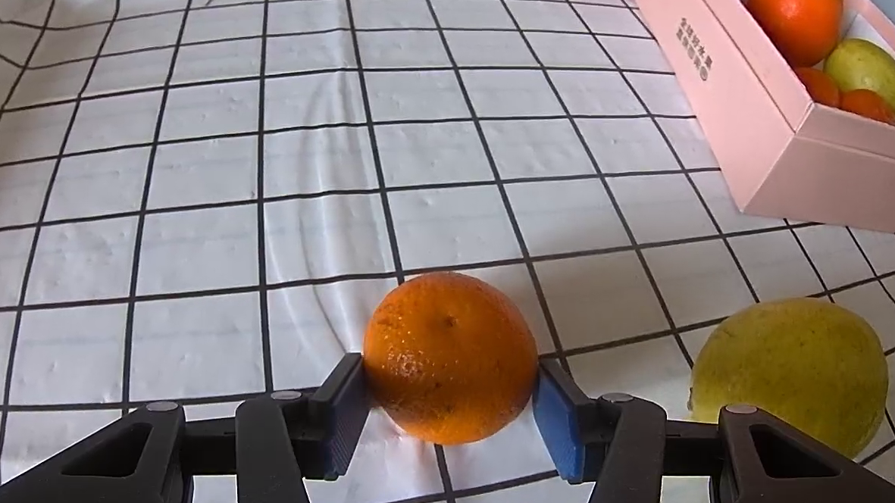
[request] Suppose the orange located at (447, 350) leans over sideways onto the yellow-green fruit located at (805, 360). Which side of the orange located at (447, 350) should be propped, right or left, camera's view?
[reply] Right
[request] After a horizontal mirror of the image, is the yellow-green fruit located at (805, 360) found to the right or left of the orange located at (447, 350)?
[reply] Left
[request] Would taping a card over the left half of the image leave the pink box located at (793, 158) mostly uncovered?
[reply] Yes
